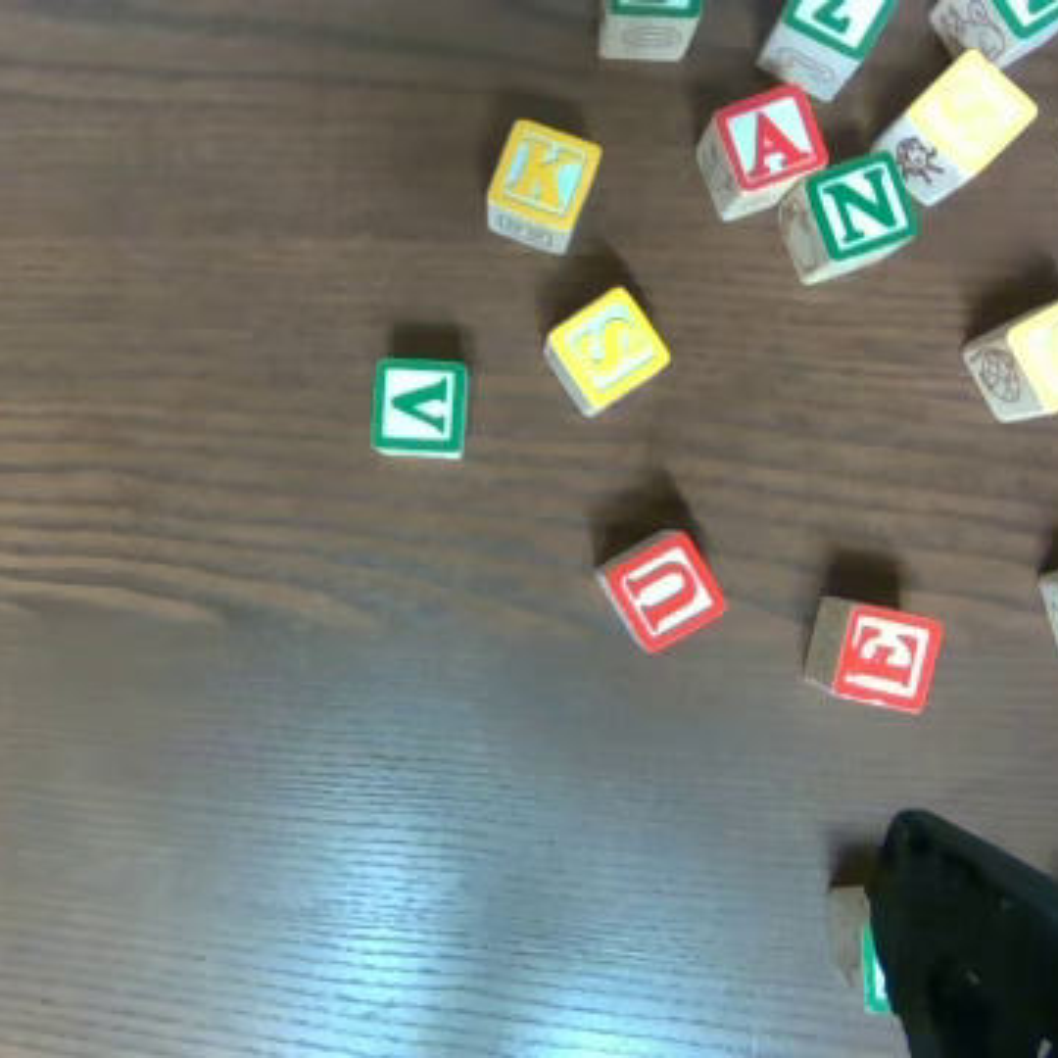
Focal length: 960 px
Query: To pick up the yellow block at (x=971, y=113), how wide is it across? Use m. Tell me briefly.
Result: About 0.030 m.
Query: Determine the physical width of the green block at (x=424, y=386). Use m. Tell me briefly.
Result: 0.030 m, roughly.
Query: Let's figure out how wide the yellow-faced cube at (x=606, y=351) is. Use m. Tell me briefly.
Result: Best guess: 0.033 m.
